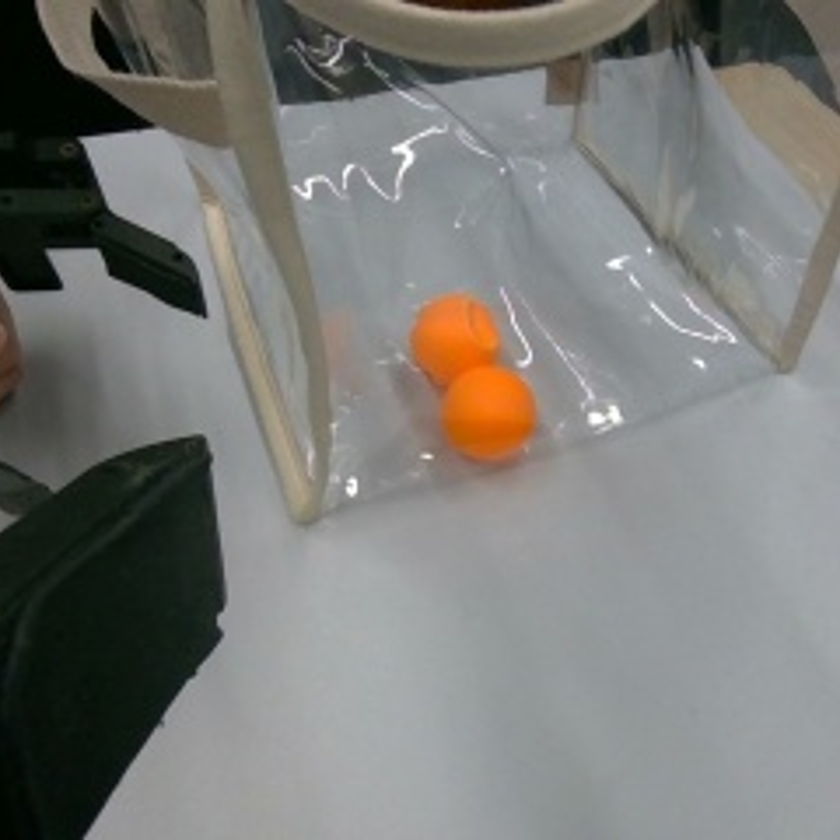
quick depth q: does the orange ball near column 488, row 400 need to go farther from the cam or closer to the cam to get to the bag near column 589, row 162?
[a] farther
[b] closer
a
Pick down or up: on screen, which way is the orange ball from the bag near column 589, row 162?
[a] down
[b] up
a
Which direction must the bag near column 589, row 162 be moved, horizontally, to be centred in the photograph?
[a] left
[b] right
a
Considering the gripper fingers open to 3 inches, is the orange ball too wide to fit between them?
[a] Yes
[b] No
b
